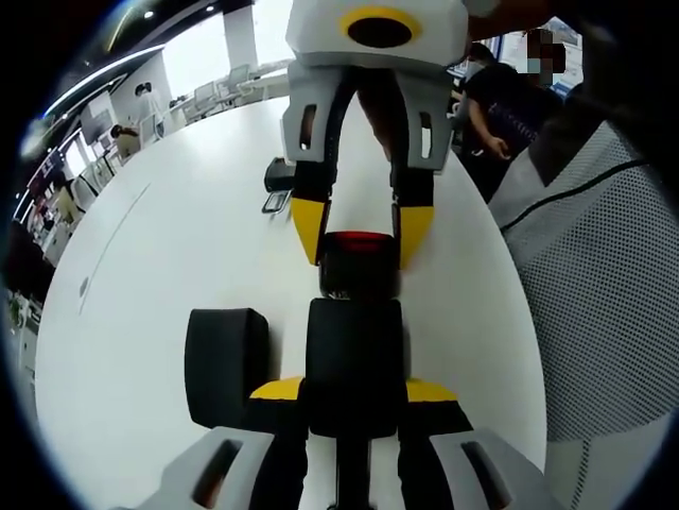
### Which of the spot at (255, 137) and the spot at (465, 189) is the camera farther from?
The spot at (255, 137).

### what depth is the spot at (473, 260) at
17.6 cm.

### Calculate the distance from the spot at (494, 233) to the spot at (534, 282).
6.5 cm.

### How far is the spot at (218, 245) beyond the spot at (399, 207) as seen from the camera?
5.1 cm.

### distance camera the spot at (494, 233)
19.5 cm.

